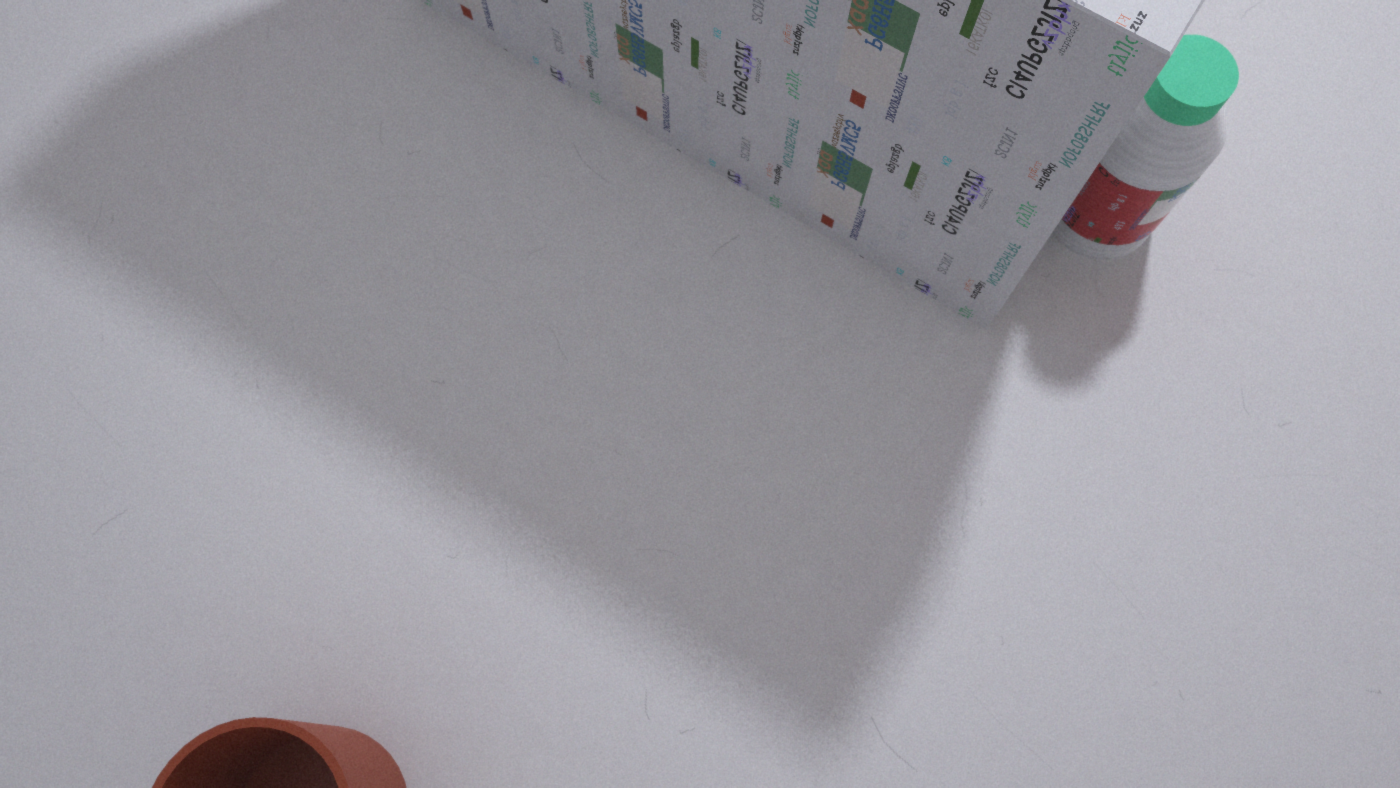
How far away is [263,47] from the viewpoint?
21.38 inches

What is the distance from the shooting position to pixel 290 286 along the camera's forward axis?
1.662 ft

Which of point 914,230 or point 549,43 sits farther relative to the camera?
point 549,43

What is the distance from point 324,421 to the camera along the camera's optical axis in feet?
1.601

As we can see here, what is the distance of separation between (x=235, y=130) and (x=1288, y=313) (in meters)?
0.474

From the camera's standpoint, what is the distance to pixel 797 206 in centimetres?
50.7

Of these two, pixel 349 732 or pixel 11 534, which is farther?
pixel 11 534

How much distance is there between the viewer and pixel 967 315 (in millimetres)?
501

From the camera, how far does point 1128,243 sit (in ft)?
1.637

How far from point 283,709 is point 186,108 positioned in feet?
0.902

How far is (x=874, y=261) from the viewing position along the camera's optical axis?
0.509 meters

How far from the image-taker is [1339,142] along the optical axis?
1.747 ft

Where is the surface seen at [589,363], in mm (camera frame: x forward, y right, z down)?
(497, -47, -13)

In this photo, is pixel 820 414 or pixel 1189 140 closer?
pixel 1189 140

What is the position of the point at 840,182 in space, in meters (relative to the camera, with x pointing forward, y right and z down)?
(0.467, 0.056, -0.085)

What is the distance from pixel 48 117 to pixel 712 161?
30.3 centimetres

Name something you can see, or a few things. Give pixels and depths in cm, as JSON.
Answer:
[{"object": "bottle", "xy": [1155, 153], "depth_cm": 43.7}]

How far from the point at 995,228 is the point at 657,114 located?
162 mm
